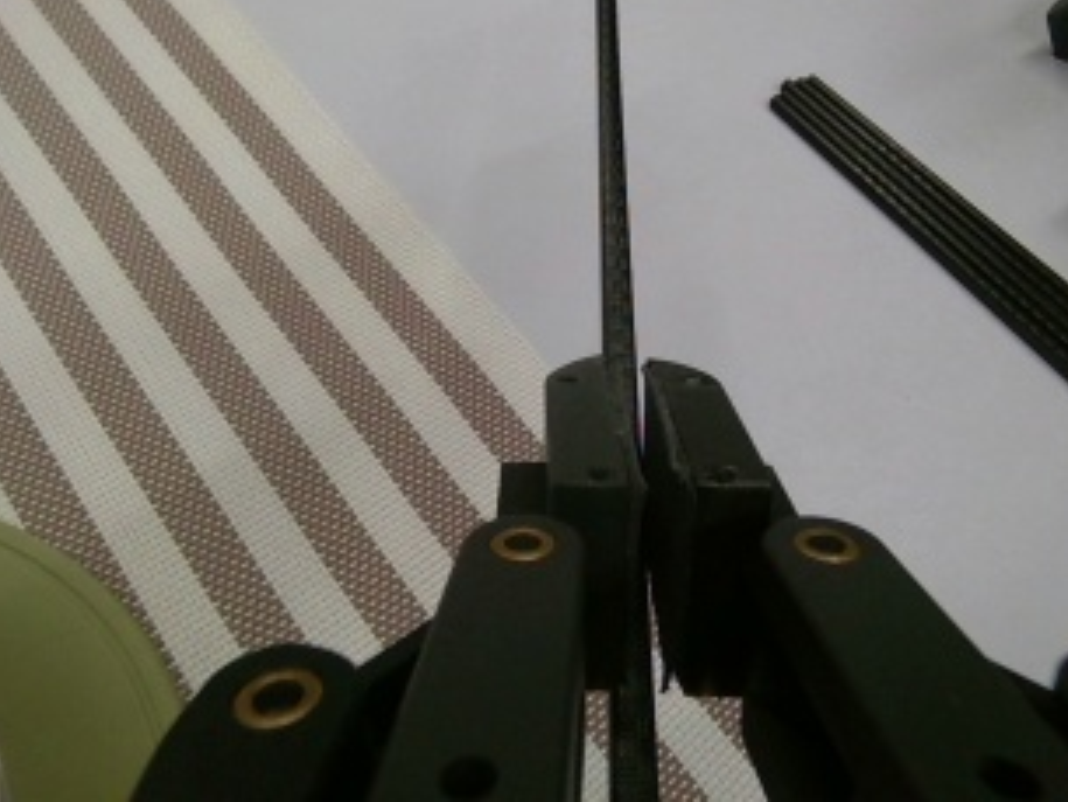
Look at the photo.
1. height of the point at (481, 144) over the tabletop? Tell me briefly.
It's 0.0 cm up.
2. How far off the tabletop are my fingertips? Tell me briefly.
I'd estimate 6.9 cm.
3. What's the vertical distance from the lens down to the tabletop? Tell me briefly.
It's 17.1 cm up.
